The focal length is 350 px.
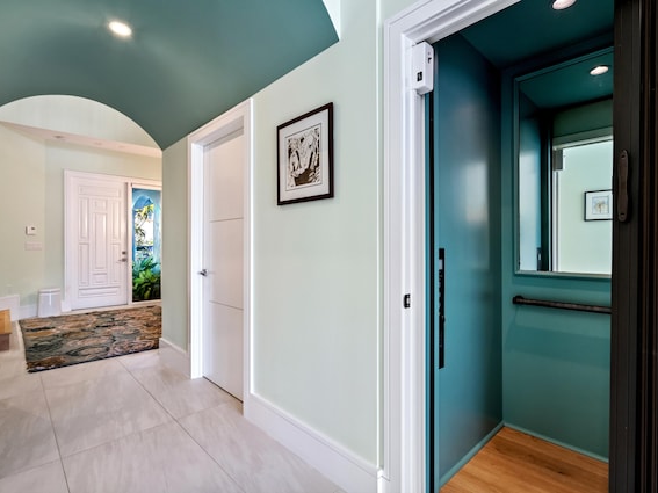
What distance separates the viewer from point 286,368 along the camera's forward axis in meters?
2.01

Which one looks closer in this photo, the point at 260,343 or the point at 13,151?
the point at 260,343

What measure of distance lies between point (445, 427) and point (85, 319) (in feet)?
17.9

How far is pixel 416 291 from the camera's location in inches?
55.8

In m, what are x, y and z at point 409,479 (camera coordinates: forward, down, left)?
(1.41, 0.93, -0.32)

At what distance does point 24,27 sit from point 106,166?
15.6ft

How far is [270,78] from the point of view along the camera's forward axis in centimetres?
207

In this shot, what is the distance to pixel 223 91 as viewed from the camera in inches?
93.9

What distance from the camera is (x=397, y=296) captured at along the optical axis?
1.41m

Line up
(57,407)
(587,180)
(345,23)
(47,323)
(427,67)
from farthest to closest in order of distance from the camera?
1. (47,323)
2. (57,407)
3. (587,180)
4. (345,23)
5. (427,67)

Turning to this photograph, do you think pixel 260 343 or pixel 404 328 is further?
pixel 260 343

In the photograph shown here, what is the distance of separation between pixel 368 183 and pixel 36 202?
6.24m

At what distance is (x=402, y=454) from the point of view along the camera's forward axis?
4.59 ft

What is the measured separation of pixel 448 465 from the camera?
1730 mm

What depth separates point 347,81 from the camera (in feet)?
5.35

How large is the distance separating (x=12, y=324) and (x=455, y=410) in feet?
19.8

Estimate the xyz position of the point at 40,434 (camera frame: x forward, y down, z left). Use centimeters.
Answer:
(210, 111, 171)

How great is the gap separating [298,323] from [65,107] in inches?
217

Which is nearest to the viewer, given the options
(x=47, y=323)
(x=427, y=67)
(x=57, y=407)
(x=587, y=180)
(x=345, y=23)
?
(x=427, y=67)

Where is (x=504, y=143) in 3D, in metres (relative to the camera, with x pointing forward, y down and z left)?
(2.20, -0.64, -1.09)

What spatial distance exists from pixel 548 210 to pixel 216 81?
2272 mm

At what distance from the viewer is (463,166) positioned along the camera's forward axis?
184cm

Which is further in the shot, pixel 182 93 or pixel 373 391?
pixel 182 93
